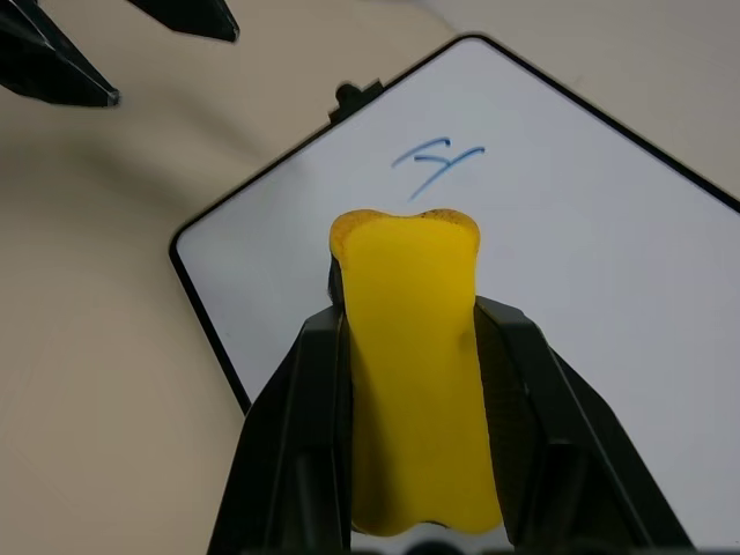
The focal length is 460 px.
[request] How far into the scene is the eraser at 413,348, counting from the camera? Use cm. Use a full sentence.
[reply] The z-distance from the camera to the eraser at 413,348 is 9.2 centimetres.
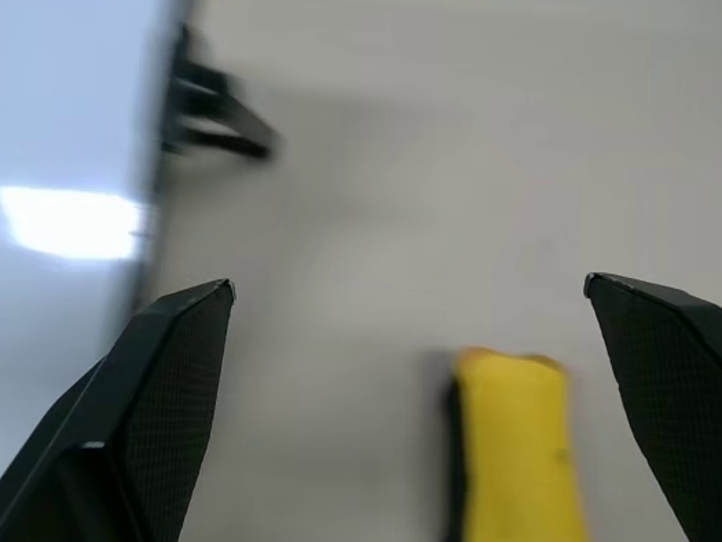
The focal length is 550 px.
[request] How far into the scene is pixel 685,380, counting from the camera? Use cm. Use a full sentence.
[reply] The z-distance from the camera to pixel 685,380 is 7.5 centimetres.
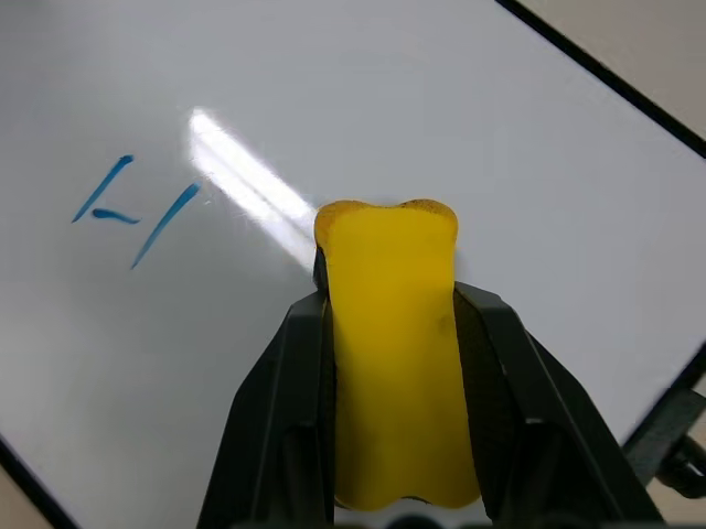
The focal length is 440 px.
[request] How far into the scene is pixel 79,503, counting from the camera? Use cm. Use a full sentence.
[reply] The z-distance from the camera to pixel 79,503 is 9.9 centimetres.
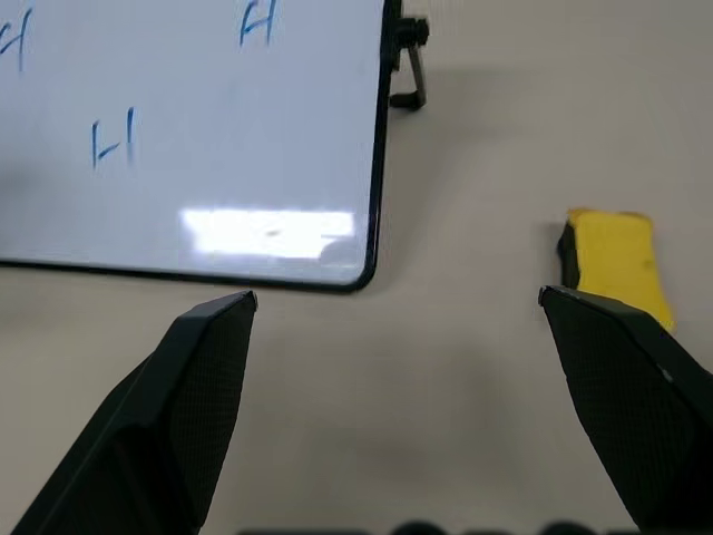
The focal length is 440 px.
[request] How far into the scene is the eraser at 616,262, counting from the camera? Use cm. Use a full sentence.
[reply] The z-distance from the camera to the eraser at 616,262 is 18.0 centimetres.
